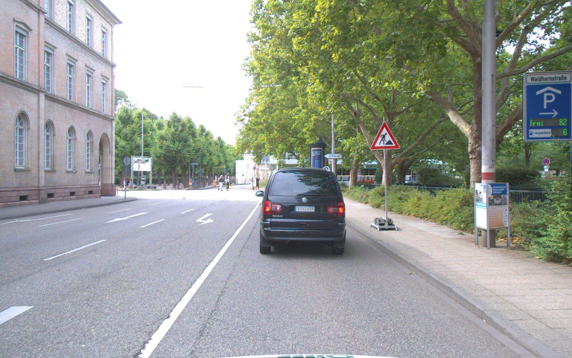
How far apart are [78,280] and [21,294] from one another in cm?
95

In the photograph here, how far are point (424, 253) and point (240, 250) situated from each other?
3761mm

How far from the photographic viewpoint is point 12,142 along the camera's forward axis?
23.5 m

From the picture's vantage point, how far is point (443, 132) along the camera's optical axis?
90.7 ft

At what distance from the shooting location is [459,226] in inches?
507

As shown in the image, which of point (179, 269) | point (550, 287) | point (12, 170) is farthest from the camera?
point (12, 170)

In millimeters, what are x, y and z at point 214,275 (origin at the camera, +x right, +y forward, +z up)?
(-1184, 7499, -1471)

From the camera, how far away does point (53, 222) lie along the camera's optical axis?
1611cm

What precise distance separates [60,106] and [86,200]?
231 inches

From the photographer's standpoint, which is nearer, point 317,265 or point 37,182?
point 317,265

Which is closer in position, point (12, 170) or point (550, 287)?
point (550, 287)

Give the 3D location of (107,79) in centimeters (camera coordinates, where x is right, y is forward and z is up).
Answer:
(-1429, 3752, 720)

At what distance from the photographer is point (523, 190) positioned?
40.9 feet

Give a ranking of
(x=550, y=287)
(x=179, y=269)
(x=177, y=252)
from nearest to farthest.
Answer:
(x=550, y=287)
(x=179, y=269)
(x=177, y=252)

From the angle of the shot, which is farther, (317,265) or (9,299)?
(317,265)

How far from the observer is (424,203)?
53.8 ft

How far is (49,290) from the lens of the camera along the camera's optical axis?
6.34 metres

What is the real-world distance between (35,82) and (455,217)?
22725 mm

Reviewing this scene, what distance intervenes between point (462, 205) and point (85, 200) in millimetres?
25622

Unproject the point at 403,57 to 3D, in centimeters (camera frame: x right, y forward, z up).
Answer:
(243, 1035, 242)

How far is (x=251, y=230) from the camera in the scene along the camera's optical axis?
14283 millimetres

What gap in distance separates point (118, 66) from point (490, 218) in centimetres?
3622

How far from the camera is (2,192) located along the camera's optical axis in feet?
73.7
